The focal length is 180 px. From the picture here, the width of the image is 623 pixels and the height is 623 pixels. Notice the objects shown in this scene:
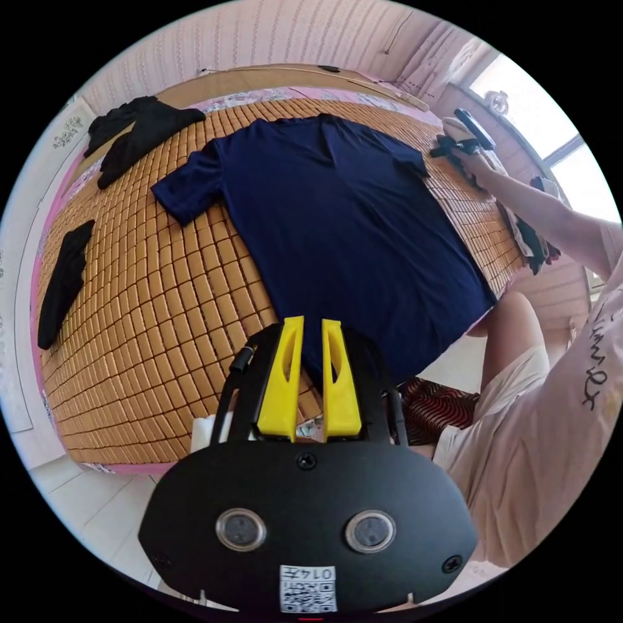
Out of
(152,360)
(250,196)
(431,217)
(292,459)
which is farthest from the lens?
(431,217)

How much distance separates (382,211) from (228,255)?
1.102ft

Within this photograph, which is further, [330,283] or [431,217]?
[431,217]

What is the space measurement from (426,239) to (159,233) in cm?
59.4

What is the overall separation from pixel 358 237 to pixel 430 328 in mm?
235

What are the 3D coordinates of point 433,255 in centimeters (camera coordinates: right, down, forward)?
(28.3, -14.9, 36.4)

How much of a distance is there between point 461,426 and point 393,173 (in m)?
0.725

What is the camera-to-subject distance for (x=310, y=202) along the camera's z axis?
1.063ft

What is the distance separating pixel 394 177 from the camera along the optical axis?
386 millimetres

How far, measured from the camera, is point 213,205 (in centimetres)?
29.1

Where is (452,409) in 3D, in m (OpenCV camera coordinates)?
(0.411, 0.270, 0.405)

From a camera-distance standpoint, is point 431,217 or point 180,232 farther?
point 431,217

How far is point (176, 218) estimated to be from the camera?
27.1cm

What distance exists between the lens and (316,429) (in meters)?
0.313

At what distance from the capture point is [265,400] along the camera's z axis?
70mm

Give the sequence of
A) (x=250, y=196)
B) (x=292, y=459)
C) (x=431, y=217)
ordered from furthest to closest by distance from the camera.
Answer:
(x=431, y=217), (x=250, y=196), (x=292, y=459)

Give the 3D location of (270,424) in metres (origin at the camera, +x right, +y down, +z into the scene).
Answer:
(-0.016, 0.040, 0.061)

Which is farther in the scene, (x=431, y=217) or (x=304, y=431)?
(x=431, y=217)

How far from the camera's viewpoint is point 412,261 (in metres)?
0.346

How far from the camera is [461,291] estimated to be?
36.7cm

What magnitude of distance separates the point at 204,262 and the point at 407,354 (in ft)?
1.331

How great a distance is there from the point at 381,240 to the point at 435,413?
20.39 inches

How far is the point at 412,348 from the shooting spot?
1.052ft
